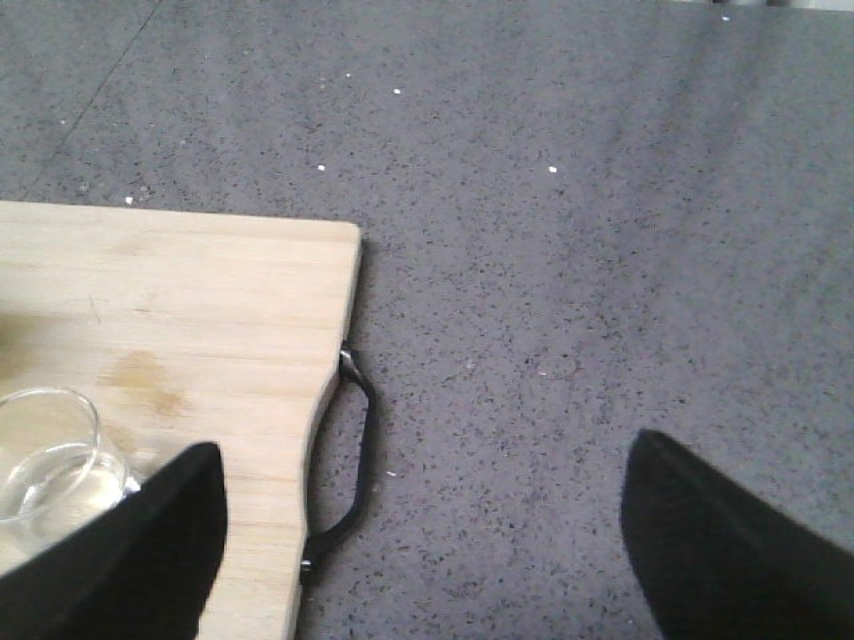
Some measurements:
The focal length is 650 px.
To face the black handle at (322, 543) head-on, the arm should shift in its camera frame down.
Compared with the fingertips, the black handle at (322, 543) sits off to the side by 4.3 cm to the left.
